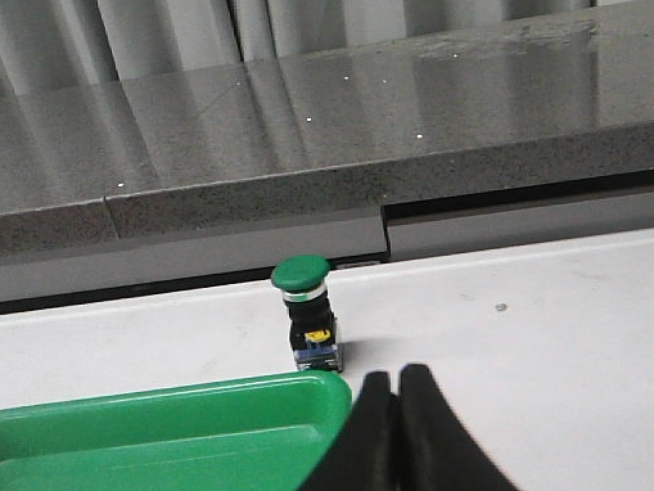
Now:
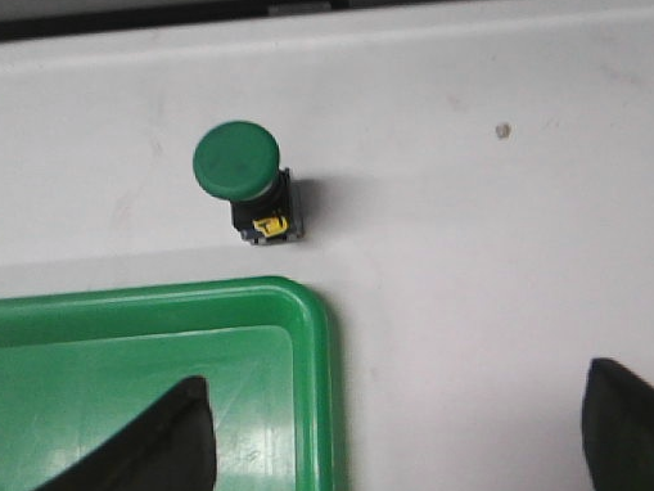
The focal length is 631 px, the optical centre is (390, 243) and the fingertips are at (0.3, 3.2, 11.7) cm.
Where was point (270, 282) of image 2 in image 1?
[309, 374]
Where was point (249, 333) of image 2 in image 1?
[286, 431]
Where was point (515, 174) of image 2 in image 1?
[511, 328]
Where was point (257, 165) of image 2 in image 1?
[313, 269]
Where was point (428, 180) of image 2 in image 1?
[442, 335]
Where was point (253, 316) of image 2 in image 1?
[293, 414]
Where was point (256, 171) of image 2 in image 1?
[311, 272]
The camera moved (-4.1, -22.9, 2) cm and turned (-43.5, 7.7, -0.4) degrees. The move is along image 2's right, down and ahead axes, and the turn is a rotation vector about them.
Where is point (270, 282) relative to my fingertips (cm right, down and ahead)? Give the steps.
Match in image 1: (309, 374)
Lens distortion: small
Corrected for the turn = (309, 374) rotated by (43.5, -7.7, 0.4) degrees = (197, -154)
Parallax in y = -154 - 282 = -436 px
Pixels from centre = -154 - 243 = -397 px
Depth = (focal length * move down - pixels from centre * move ahead) / parallax = (631 * (-22.9) - (-397) * 2) / (-436) = (-14449.9 - (-794)) / (-436) = -13655.9 / (-436) = 31.3 cm
Right of the camera = (x - centre x) * depth / focal length = (270 - 390) * 31.3 / 631 = -6.0 cm
Down from the camera = (y - centre y) * depth / focal length = (282 - 243) * 31.3 / 631 = 1.9 cm
Offset = (right, down, depth) - fingertips = (-6.0, 1.9, 31.3) - (0.3, 3.2, 11.7) = (-6.3, -1.3, 19.6) cm
Would the fingertips close on that exact spot? no
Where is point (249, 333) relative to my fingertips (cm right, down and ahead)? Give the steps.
Match in image 1: (286, 431)
Lens distortion: small
Corrected for the turn = (286, 431) rotated by (43.5, -7.7, 0.4) degrees = (181, -82)
Parallax in y = -82 - 333 = -415 px
Pixels from centre = -82 - 243 = -325 px
Depth = (focal length * move down - pixels from centre * move ahead) / parallax = (631 * (-22.9) - (-325) * 2) / (-415) = (-14449.9 - (-650)) / (-415) = -13799.9 / (-415) = 33.3 cm
Right of the camera = (x - centre x) * depth / focal length = (249 - 390) * 33.3 / 631 = -7.4 cm
Down from the camera = (y - centre y) * depth / focal length = (333 - 243) * 33.3 / 631 = 4.7 cm
Offset = (right, down, depth) - fingertips = (-7.4, 4.7, 33.3) - (0.3, 3.2, 11.7) = (-7.7, 1.5, 21.6) cm
Would the fingertips close on that exact spot? no
